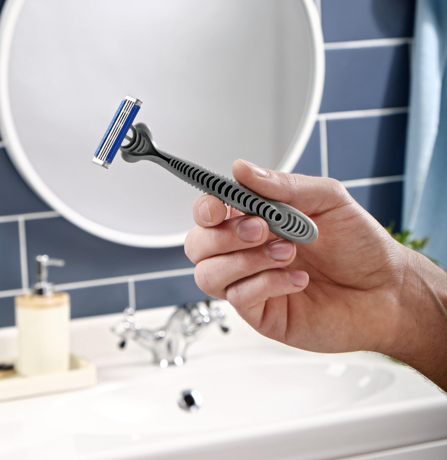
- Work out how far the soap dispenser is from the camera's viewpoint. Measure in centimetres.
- 98.2 centimeters.
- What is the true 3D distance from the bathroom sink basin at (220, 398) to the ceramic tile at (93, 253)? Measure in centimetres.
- 28.2 centimeters.
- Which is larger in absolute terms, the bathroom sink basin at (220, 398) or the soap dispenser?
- The bathroom sink basin.
